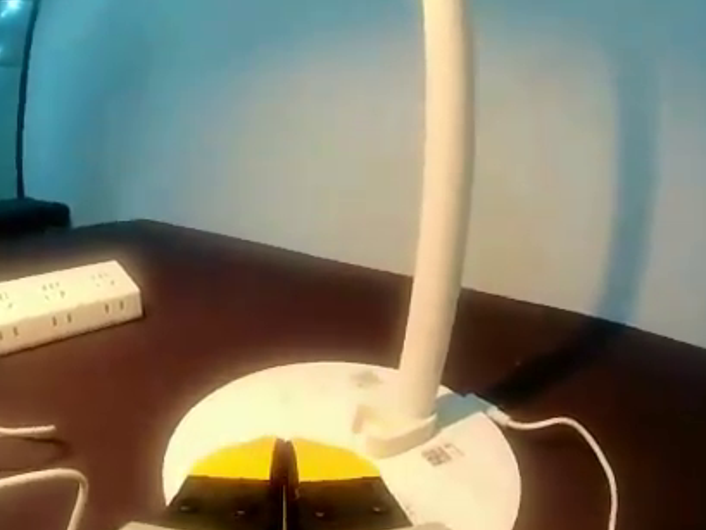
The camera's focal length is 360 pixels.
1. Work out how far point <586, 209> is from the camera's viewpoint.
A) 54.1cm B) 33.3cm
B) 33.3cm
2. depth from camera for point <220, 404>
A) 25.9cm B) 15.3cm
B) 15.3cm
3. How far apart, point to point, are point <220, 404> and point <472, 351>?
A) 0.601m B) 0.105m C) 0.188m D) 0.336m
C) 0.188m
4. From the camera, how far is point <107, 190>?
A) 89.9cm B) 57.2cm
A) 89.9cm
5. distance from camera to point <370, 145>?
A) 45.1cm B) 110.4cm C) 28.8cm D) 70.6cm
A) 45.1cm
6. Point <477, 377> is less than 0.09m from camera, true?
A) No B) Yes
A) No
